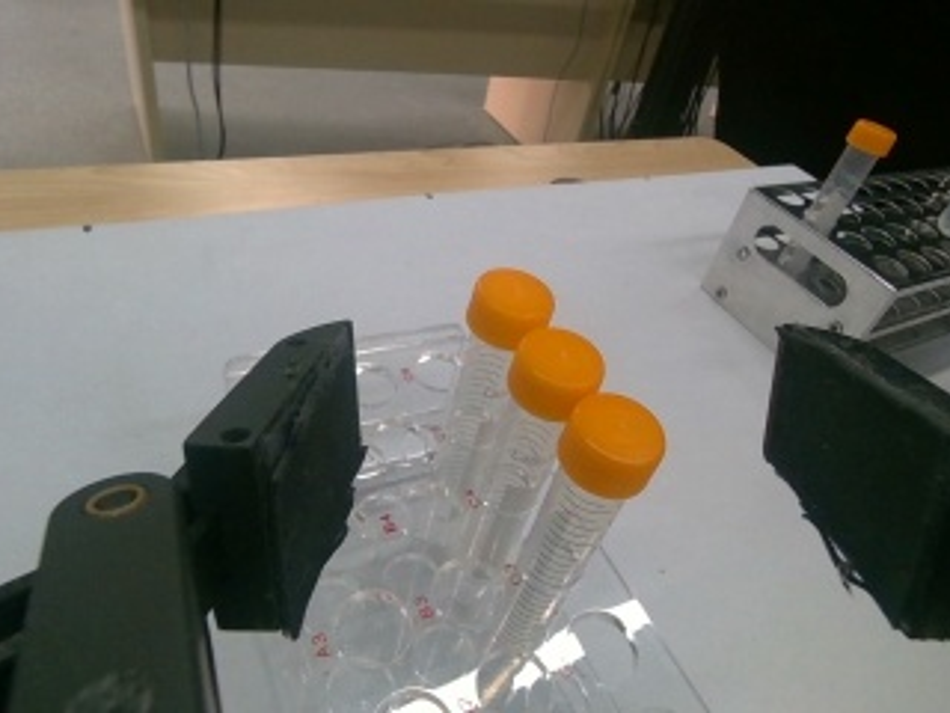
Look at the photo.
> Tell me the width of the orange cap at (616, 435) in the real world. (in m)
0.019m
